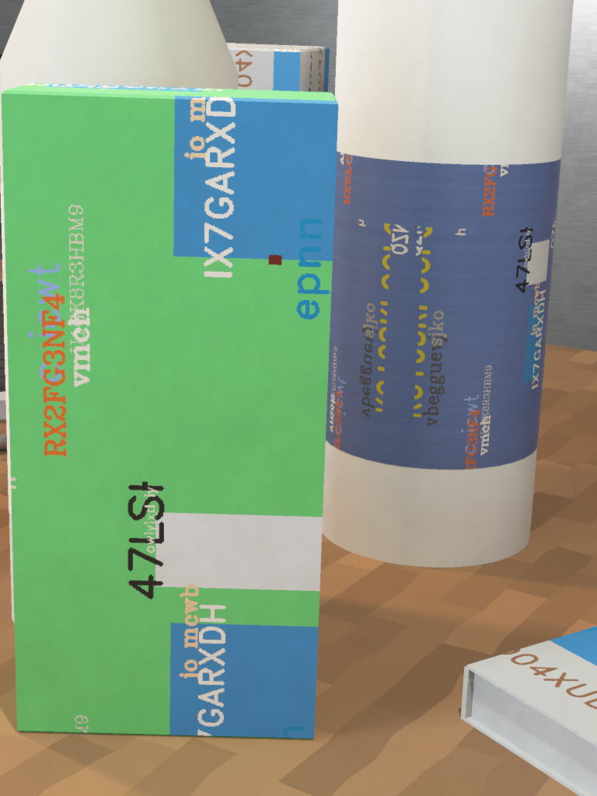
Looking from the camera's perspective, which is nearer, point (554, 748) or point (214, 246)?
point (214, 246)

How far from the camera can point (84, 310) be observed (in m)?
0.372

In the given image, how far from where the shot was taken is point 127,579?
0.393 metres

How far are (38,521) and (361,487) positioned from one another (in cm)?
18.1

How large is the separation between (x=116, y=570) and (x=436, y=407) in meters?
0.171

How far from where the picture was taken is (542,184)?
514 mm

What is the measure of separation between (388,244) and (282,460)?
15.2cm

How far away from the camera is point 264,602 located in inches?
15.56

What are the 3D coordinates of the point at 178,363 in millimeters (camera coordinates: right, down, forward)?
(-33, -9, 376)

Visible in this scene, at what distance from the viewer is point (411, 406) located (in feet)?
1.714

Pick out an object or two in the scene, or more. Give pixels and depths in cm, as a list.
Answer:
- box [167,404]: 37.9 cm

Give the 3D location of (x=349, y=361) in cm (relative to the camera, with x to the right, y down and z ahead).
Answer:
(2.0, -1.4, 53.4)

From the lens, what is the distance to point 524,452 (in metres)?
0.543

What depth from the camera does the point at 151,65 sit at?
1.343 feet

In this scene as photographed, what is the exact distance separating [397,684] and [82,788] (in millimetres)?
112

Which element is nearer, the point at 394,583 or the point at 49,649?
the point at 49,649

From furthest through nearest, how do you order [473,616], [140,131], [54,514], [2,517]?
[2,517] → [473,616] → [54,514] → [140,131]

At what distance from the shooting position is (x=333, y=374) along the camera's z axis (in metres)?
0.545
